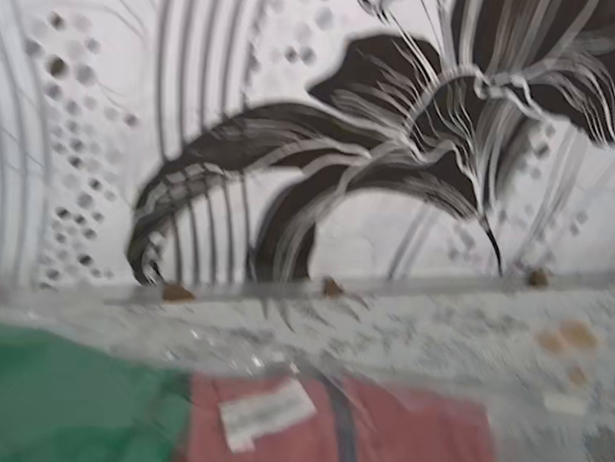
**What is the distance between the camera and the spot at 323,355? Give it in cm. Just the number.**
54.7

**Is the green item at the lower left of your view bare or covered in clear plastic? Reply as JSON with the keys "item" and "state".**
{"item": "green item", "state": "covered in clear plastic"}

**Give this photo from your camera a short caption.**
Plastic-wrapped items below a black-and-white floral pattern

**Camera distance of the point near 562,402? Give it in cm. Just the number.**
57.2

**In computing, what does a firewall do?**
Filters network traffic

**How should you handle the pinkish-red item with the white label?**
Grip it gently but firmly, since its clear plastic wrapping could slip or tear.

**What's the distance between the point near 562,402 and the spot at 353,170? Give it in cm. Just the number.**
28.1

